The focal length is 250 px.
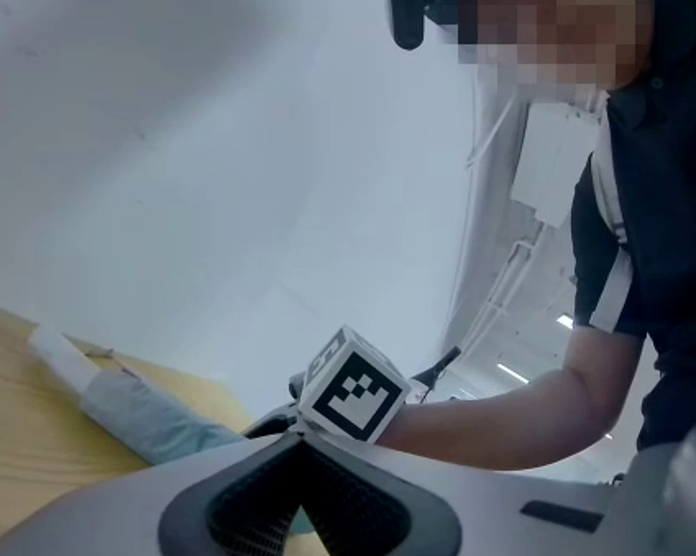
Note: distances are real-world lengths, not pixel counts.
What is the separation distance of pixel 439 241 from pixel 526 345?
5.280 m

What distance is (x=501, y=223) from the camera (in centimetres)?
291.9

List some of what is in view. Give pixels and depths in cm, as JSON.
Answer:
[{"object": "umbrella", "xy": [141, 415], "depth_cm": 14.1}]

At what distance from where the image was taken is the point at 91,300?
201 millimetres

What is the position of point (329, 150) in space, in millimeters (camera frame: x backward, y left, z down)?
(-448, 29, -242)

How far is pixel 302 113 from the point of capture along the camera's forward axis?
0.370 meters

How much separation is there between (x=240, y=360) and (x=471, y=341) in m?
5.571

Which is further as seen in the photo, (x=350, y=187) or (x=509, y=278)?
(x=509, y=278)

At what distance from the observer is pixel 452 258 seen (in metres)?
1.830

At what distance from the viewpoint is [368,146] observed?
21.29 inches

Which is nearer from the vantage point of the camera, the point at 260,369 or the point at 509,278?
the point at 260,369

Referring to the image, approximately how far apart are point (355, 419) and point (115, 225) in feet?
1.054

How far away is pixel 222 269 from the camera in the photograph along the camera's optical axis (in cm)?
35.5

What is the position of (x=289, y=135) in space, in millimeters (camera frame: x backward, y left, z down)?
(-366, 85, -231)

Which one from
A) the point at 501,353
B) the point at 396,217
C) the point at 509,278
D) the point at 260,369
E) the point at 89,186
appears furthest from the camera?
the point at 501,353

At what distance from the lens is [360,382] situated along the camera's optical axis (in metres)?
0.173

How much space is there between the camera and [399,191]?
73.9cm

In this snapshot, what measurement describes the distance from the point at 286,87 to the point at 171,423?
45.5cm
